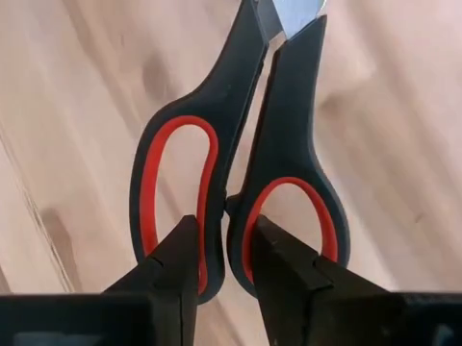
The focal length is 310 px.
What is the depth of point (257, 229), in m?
0.092
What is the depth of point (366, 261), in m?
0.166
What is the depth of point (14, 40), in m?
0.209
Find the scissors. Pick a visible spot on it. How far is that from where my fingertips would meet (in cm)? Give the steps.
Where the fingertips would meet: at (228, 226), depth ≈ 10.9 cm
Scissors: at (213, 109), depth ≈ 9.5 cm
Forward = object depth - fingertip depth = 9.5 - 10.9 = -1.4 cm
Right of the fingertips ≈ -0.6 cm
Down from the fingertips ≈ -3.8 cm
Straight-line distance = √(forward² + right² + down²) = √((-1.4)² + (-0.6)² + (-3.8)²) = 4.1 cm
